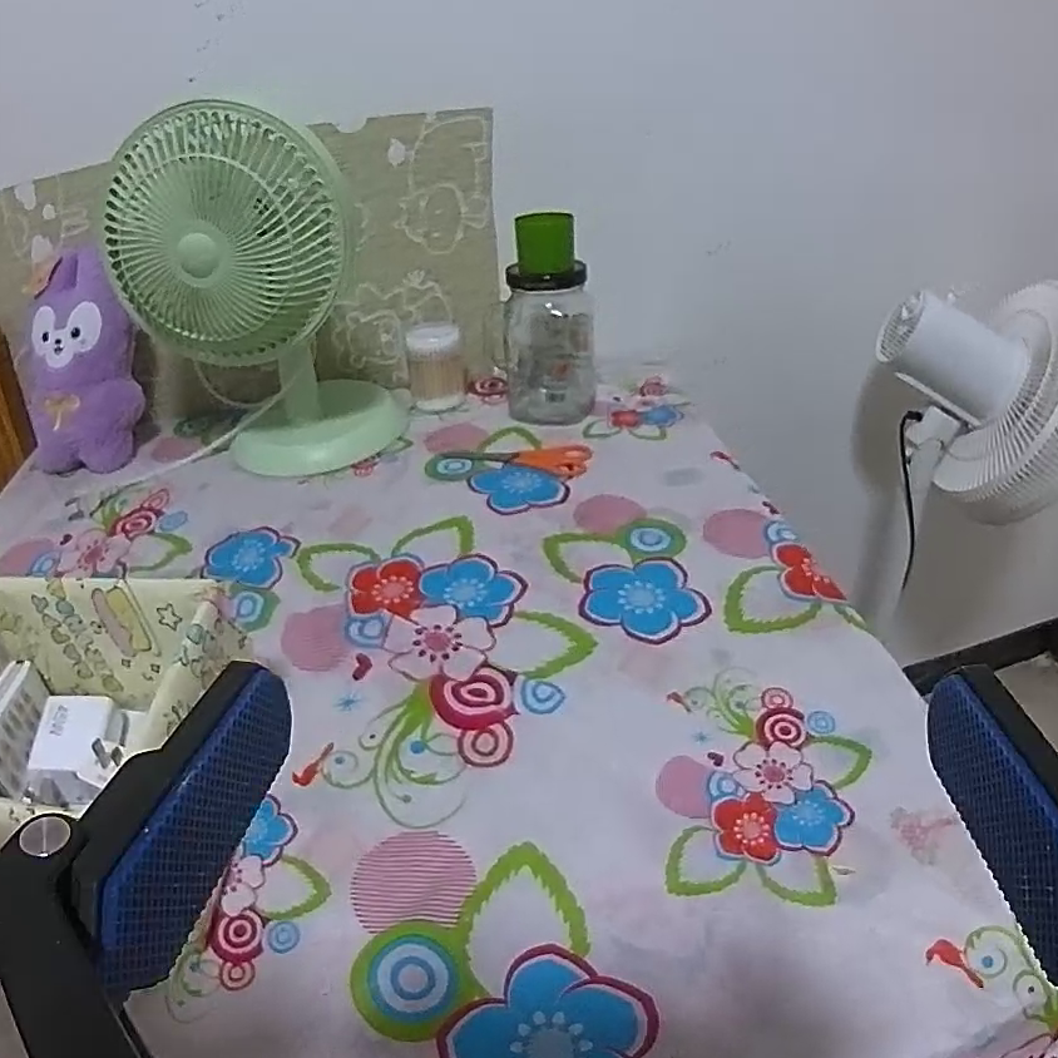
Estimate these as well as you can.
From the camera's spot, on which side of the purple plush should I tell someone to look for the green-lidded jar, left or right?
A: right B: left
A

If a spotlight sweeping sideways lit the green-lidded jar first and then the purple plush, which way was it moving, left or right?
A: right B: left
B

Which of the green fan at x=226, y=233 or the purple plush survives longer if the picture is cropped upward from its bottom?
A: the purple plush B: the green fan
B

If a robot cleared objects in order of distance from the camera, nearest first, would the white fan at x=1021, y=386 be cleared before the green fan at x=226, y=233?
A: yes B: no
B

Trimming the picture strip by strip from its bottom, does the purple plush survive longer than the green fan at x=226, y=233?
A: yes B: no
B

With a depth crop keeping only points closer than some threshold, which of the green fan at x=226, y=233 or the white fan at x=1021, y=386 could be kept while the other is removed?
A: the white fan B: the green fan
B

